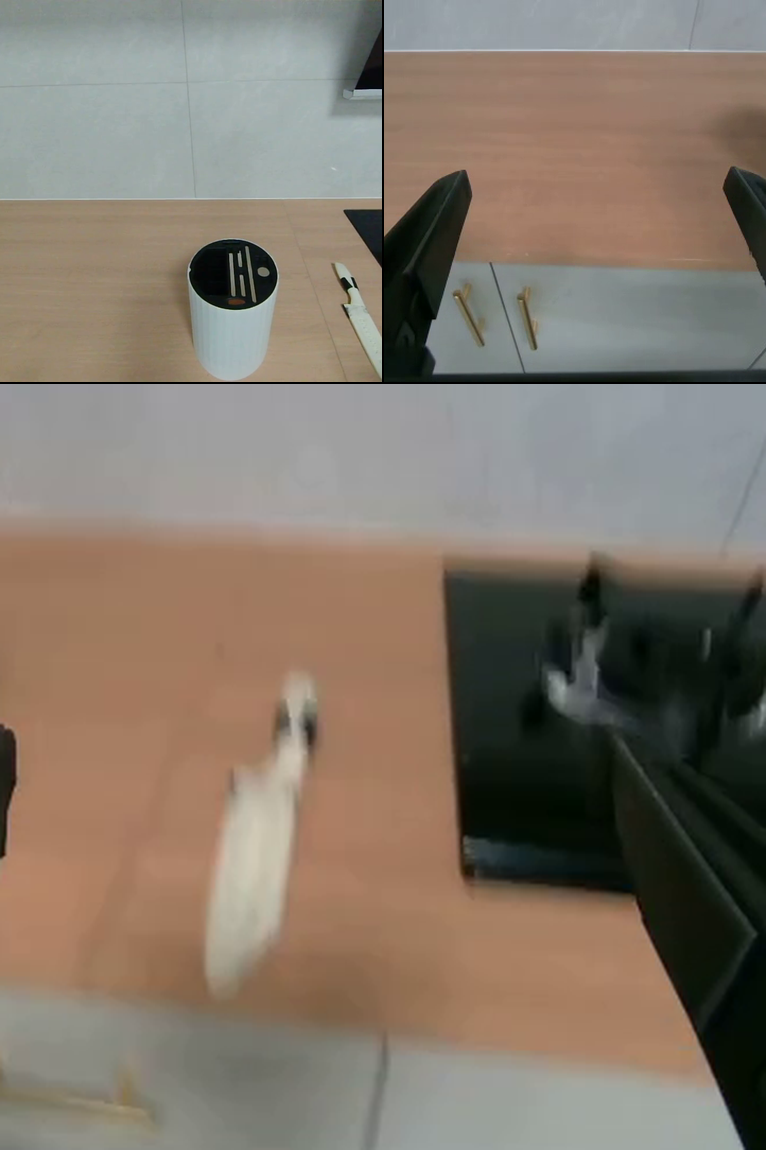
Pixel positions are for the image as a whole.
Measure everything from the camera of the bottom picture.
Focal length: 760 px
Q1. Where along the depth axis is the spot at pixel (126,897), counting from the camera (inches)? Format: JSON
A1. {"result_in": 15.9}

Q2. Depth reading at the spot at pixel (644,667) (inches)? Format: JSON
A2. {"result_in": 23.7}

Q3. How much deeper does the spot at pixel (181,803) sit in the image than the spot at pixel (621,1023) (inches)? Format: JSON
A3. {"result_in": 2.8}

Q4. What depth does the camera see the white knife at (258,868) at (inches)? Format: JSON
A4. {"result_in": 16.3}

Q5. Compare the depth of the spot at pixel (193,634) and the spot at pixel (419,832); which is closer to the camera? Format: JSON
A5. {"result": "spot at pixel (419,832)"}

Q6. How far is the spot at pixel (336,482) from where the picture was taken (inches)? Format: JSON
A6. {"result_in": 32.1}

